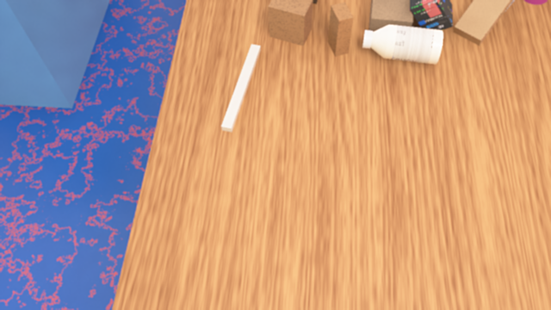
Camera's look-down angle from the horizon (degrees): 59
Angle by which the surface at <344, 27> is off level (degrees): 90
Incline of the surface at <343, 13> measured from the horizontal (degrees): 0
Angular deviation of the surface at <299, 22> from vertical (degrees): 0
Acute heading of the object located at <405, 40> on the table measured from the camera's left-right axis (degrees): 10
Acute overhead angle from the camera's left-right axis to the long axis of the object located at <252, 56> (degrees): 76
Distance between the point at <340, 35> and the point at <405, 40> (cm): 10.9
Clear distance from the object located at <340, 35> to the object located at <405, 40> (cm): 2.3
